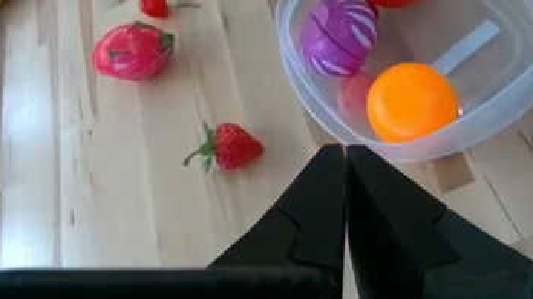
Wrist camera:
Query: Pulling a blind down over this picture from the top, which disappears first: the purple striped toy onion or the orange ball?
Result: the purple striped toy onion
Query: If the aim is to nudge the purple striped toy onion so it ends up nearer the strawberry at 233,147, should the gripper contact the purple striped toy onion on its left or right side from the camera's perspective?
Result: right
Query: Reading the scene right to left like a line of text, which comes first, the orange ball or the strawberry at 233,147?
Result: the orange ball
